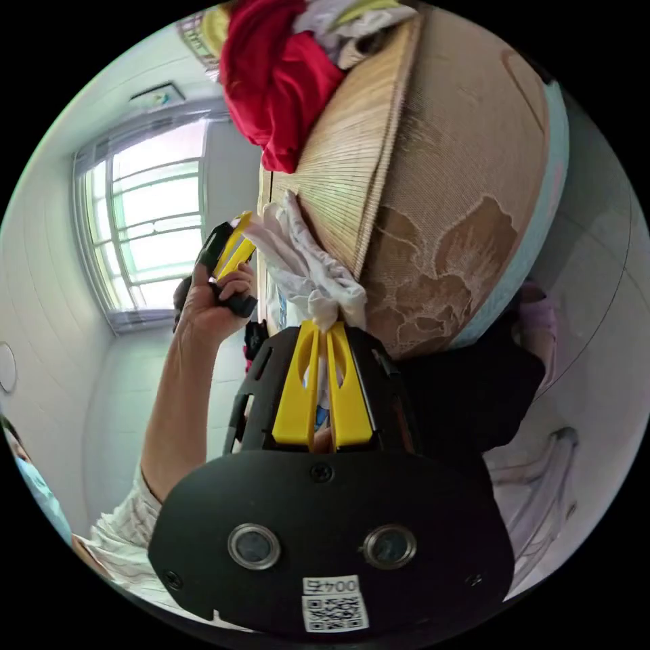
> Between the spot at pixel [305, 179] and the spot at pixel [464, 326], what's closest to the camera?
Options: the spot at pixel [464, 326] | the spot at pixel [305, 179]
the spot at pixel [464, 326]
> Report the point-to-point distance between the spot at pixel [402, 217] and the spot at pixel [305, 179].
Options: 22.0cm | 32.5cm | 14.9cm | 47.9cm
32.5cm
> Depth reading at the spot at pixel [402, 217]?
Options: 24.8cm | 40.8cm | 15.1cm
15.1cm
